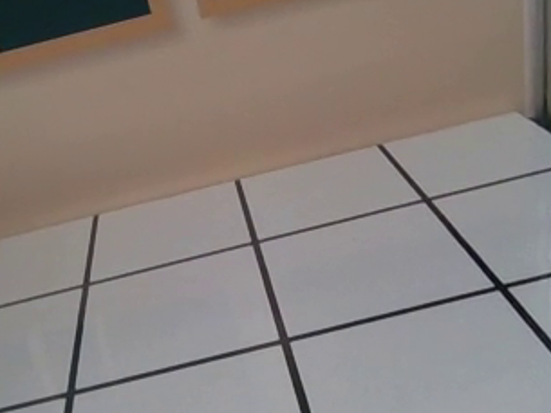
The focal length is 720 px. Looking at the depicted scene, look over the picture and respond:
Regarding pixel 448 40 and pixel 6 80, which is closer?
pixel 6 80

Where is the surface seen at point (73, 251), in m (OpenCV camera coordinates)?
(-0.128, 0.029, 0.445)

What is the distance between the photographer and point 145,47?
1.623 ft

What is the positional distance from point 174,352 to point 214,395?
4.2cm

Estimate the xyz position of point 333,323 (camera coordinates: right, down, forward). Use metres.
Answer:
(0.026, 0.054, 0.323)

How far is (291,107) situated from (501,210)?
18.9 cm

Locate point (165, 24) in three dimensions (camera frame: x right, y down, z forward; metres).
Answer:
(-0.074, -0.120, 0.492)

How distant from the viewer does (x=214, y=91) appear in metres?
0.513

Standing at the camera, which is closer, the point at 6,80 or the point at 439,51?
the point at 6,80

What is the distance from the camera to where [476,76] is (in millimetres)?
540

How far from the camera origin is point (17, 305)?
0.397 m

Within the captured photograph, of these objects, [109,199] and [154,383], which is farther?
[109,199]

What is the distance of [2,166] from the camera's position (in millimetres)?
509

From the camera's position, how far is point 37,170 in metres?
0.513

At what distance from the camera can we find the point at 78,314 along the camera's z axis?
0.373m

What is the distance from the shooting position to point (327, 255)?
1.250 ft

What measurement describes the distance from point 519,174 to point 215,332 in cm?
20.5

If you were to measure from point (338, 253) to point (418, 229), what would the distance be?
44 mm

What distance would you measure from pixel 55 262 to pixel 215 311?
138mm

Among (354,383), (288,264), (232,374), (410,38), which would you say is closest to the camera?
(354,383)

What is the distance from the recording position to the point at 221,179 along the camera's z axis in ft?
1.765

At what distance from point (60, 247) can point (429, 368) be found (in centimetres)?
26.6

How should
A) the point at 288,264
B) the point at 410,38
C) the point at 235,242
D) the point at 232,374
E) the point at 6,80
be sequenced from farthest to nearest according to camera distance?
the point at 410,38, the point at 6,80, the point at 235,242, the point at 288,264, the point at 232,374
